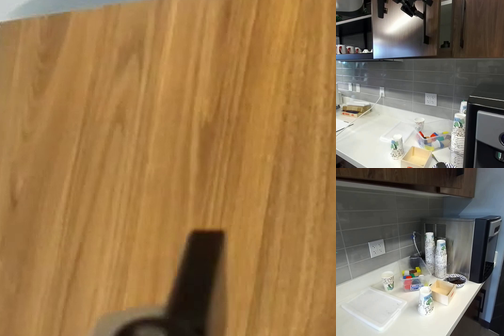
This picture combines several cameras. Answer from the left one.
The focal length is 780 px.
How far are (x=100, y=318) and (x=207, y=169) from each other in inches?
5.68

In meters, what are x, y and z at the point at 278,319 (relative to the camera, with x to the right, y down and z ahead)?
(0.063, 0.086, 0.440)

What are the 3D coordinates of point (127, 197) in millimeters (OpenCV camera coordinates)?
(-28, 22, 577)

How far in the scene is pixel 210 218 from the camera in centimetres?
50.1

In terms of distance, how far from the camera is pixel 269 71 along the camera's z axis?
1.580ft

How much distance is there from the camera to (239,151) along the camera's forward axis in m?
0.490

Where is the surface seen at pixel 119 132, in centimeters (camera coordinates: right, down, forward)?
(-3.4, -2.6, 59.8)

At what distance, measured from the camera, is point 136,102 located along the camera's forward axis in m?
0.588

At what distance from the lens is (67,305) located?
0.613 metres

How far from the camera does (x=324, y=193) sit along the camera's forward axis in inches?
16.87

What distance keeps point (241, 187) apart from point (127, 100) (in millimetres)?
151

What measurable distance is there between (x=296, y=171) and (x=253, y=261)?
0.197ft

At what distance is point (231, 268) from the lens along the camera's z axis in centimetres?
47.7

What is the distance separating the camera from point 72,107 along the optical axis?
65.8cm

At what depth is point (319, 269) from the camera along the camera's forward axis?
42.2 cm
